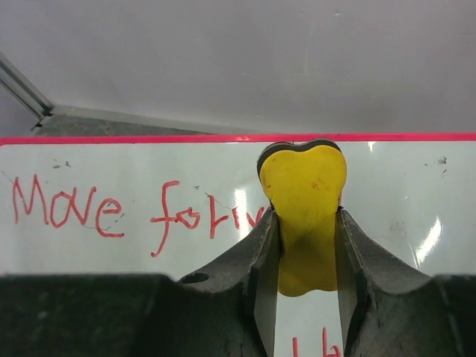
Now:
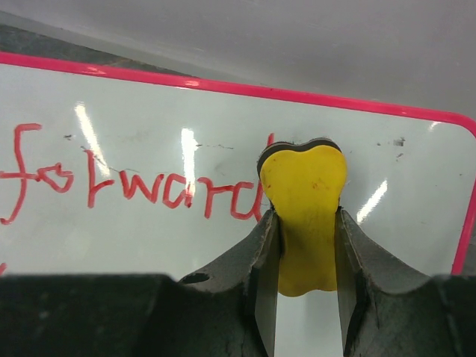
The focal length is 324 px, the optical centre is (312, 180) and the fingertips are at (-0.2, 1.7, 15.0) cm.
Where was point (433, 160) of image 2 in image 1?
[472, 172]
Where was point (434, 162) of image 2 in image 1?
[473, 173]
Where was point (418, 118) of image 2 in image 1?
[454, 140]
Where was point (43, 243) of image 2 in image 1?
[179, 269]
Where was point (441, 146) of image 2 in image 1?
out of view
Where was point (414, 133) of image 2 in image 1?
[453, 152]
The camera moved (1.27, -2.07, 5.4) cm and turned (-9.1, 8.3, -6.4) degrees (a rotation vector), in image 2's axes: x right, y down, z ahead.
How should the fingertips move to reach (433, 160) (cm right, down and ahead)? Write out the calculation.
Match in image 1: (472, 172)
Lens distortion: small
Corrected for the turn = (472, 172) rotated by (9.1, -8.3, 6.4) degrees = (421, 137)
Disparity in y = 137 - 160 = -23 px
Pixels from centre = 137 - 180 = -43 px
Depth = (focal length · move down - pixels from centre · move ahead) / disparity = (324 · (-2.07) - (-43) · 5.4) / (-23) = (-670.68 - (-232.2)) / (-23) = -438.48 / (-23) = 19.1 cm
Right of the camera = (x - centre x) · depth / focal length = (433 - 312) · 19.1 / 324 = 7.1 cm
Down from the camera = (y - centre y) · depth / focal length = (160 - 180) · 19.1 / 324 = -1.2 cm
From the fingertips = (right, down, depth) - fingertips = (7.1, -1.2, 19.1) - (-0.2, 1.7, 15.0) = (7.3, -2.9, 4.1) cm
Between the fingers? no
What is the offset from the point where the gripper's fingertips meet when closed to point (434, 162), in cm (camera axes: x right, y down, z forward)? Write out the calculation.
Match in image 1: (473, 173)
Lens distortion: small
Corrected for the turn = (473, 173) rotated by (9.1, -8.3, 6.4) degrees = (422, 138)
Disparity in y = 138 - 162 = -24 px
Pixels from centre = 138 - 180 = -42 px
Depth = (focal length · move down - pixels from centre · move ahead) / disparity = (324 · (-2.07) - (-42) · 5.4) / (-24) = (-670.68 - (-226.8)) / (-24) = -443.88 / (-24) = 18.5 cm
Right of the camera = (x - centre x) · depth / focal length = (434 - 312) · 18.5 / 324 = 7.0 cm
Down from the camera = (y - centre y) · depth / focal length = (162 - 180) · 18.5 / 324 = -1.0 cm
From the fingertips = (right, down, depth) - fingertips = (7.0, -1.0, 18.5) - (-0.2, 1.7, 15.0) = (7.2, -2.7, 3.5) cm
Between the fingers? no
